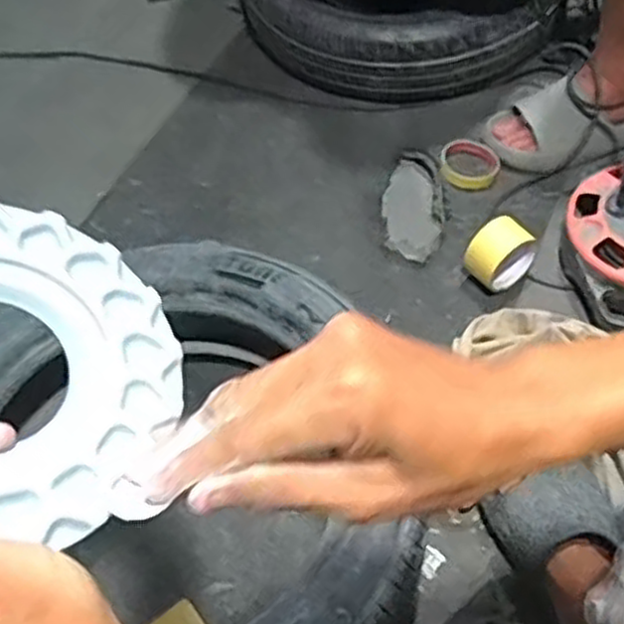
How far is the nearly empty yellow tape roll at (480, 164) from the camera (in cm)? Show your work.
Endpoints: (439, 164), (500, 164)
Real span ≈ 8.9 cm
Span in the image = 500 - 439 = 61 px
Focal length ≈ 760 px
Depth = focal length * real span / span in the image = 760 * 8.9 / 61 = 110.9 cm
